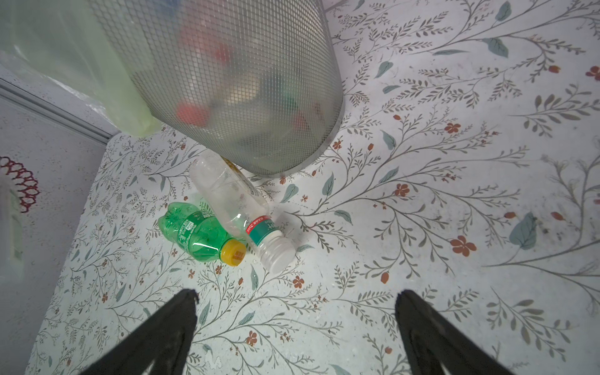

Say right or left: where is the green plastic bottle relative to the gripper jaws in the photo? left
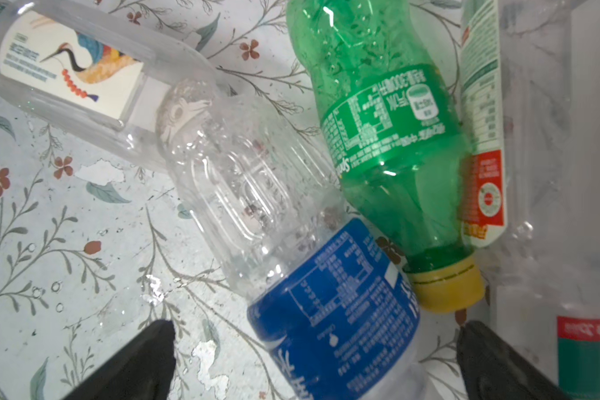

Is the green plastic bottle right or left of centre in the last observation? right
